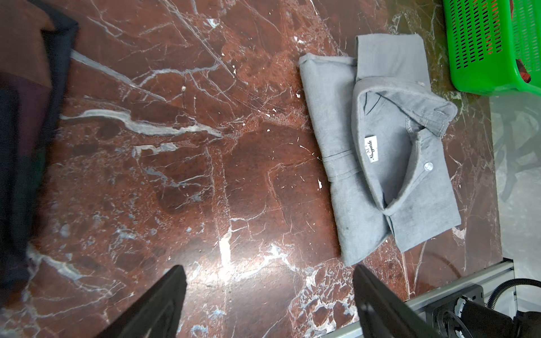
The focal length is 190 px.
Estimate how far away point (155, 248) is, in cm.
17.3
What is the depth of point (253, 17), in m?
0.230
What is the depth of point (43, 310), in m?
0.141
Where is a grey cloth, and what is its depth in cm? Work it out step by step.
Location: (348, 82)
Edges: (365, 35), (414, 246)
Size in the image = √((414 - 365)² + (246 - 35)²) = 217 px
Actual size ≈ 27.2 cm
Depth = focal length × actual size / size in the image = 190 × 27.2 / 217 = 23.8 cm
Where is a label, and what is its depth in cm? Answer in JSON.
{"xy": [370, 141], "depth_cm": 25.9}
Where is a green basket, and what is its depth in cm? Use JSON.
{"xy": [489, 40], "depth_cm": 36.0}
